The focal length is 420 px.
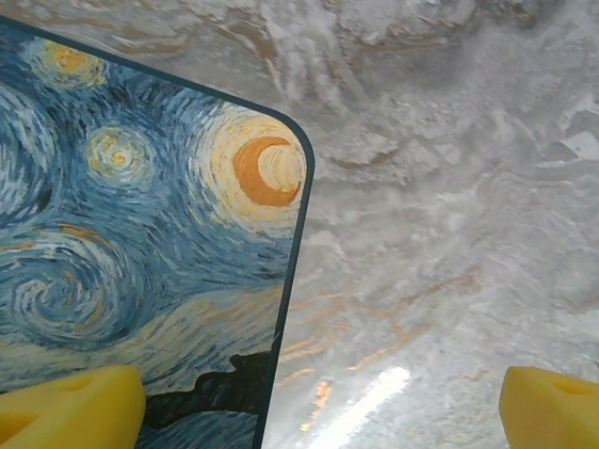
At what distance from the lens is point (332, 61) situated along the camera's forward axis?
0.216 m

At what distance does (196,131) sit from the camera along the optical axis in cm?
11.0

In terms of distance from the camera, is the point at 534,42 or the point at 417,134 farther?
the point at 534,42

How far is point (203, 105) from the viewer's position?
11.2cm

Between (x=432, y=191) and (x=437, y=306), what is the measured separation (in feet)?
0.199

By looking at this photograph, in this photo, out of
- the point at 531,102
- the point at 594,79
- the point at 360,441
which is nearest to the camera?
the point at 360,441

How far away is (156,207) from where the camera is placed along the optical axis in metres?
0.104

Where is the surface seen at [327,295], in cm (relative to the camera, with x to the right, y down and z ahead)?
(1.3, 3.3, 19.3)

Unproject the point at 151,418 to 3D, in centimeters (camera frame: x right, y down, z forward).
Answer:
(-3.4, 4.5, 9.7)

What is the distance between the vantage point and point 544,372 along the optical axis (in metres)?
0.083

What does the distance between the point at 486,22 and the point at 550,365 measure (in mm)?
208

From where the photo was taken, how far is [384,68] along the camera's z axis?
0.739 feet

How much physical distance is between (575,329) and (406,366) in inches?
4.61

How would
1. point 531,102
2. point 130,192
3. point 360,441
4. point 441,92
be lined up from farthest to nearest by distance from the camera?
point 531,102 > point 441,92 > point 360,441 > point 130,192

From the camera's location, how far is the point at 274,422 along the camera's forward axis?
0.576 feet

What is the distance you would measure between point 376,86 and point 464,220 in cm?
8.6

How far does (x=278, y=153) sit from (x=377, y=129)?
11.6 cm

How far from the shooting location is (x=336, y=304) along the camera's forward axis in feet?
0.635

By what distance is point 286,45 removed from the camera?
209 millimetres

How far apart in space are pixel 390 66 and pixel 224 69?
91mm

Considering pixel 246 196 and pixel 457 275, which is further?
pixel 457 275

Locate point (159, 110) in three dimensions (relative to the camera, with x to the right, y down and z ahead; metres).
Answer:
(-0.036, -0.029, 0.108)
